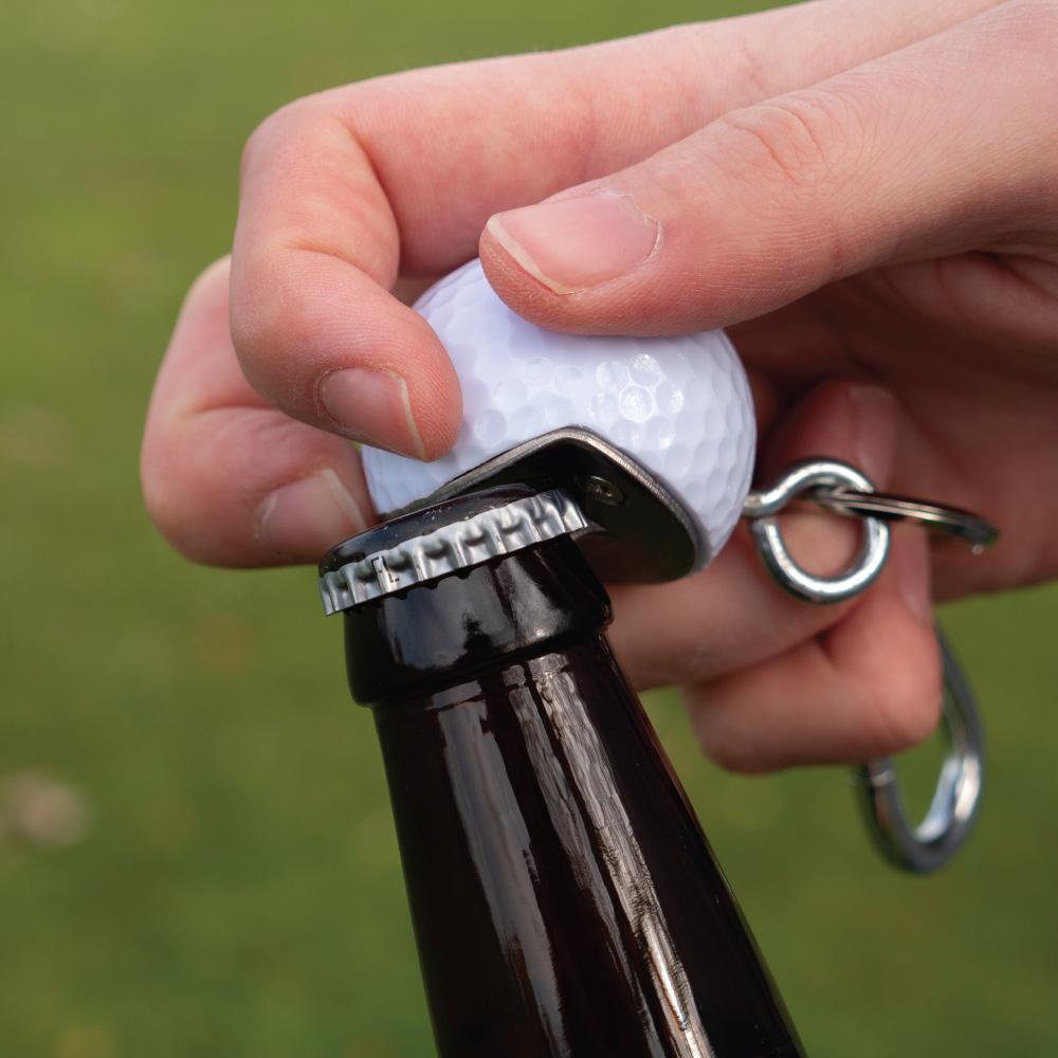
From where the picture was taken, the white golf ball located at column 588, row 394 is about 22.9 cm away.
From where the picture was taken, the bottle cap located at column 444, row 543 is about 21.3 cm away.
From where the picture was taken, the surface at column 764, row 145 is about 24.5 cm away.
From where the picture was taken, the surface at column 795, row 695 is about 32.7 cm away.
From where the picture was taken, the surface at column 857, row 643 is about 32.6 cm away.
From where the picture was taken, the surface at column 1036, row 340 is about 29.2 cm away.
